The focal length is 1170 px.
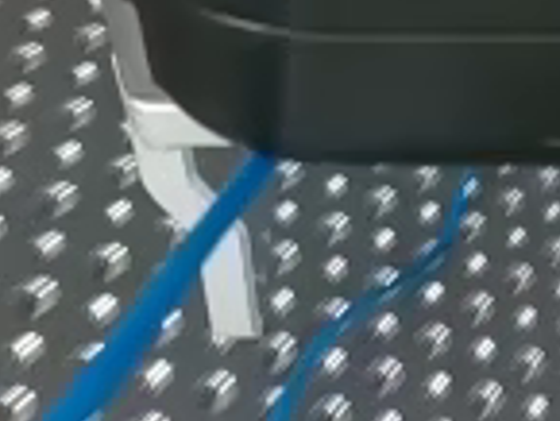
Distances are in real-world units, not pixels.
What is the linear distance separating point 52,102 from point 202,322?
0.230 feet

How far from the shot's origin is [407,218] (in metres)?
0.32

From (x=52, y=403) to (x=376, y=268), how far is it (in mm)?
95

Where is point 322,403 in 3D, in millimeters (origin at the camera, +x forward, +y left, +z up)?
(272, -10, -45)

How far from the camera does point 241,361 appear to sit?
0.891 feet

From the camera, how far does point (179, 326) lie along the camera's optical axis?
0.27 meters

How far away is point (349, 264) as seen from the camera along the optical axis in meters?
0.30

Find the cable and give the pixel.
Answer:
(106, 395)

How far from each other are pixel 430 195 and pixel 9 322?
0.417 ft

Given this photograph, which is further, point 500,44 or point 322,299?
point 322,299

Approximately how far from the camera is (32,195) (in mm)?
279

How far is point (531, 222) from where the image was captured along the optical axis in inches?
13.31

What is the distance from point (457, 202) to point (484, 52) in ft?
0.81

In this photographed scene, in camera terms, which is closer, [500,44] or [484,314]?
[500,44]

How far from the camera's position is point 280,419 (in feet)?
0.87

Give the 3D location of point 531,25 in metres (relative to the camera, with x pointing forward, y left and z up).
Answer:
(0.083, -0.018, 0.013)

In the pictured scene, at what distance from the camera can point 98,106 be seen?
0.30 metres
